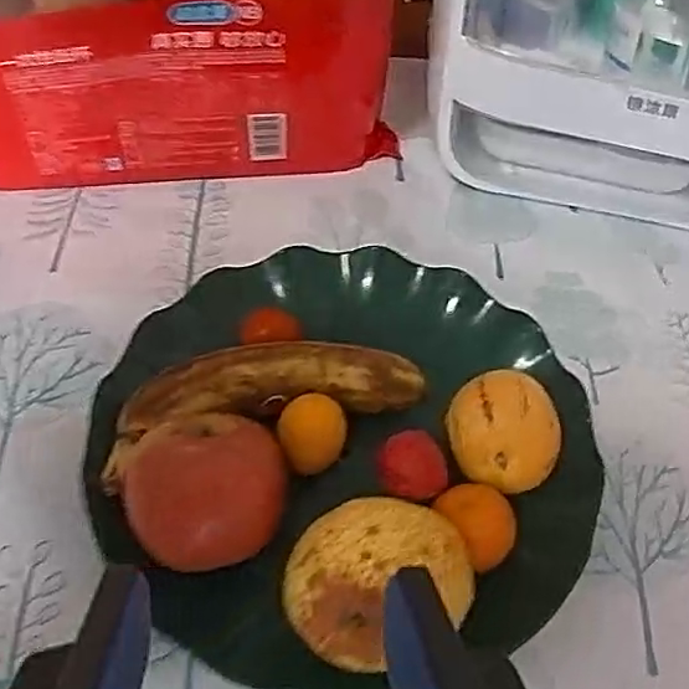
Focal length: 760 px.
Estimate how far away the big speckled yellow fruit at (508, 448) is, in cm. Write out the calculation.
Real span ≈ 5.4 cm
Edges: (484, 374), (523, 490)
Apparent span = √((523 − 484)² + (490 − 374)²) = 122 px
Distance from the camera = focal length × real span ÷ apparent span = 760 × 5.4 ÷ 122 = 33.6 cm
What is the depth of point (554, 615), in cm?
31.0
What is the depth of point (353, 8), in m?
0.374
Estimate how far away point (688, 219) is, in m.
0.443
